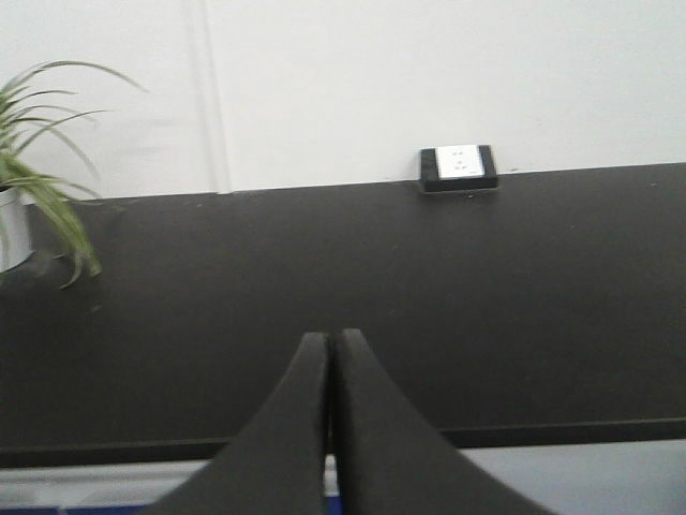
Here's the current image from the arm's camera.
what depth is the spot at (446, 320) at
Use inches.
Around 24.8 inches.
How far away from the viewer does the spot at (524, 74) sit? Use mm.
Somewhere near 1060 millimetres.
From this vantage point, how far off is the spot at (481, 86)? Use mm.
Roughly 1070 millimetres.
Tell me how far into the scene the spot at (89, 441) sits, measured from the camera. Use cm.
49.5 centimetres from the camera.
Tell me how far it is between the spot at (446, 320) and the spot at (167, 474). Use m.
About 0.342 metres, straight-line.
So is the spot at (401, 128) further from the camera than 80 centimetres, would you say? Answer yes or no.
yes
